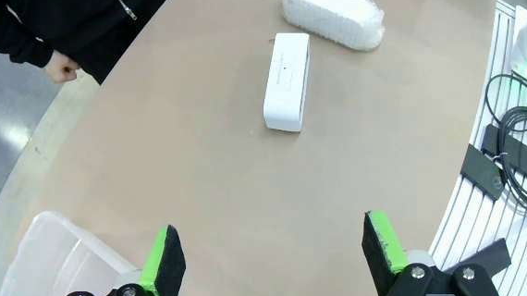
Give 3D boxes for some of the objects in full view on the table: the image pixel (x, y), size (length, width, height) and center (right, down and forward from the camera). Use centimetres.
white box: [284, 102], [13.3, 5.2, 7.0], [3.7, -8.8, 47.1] cm

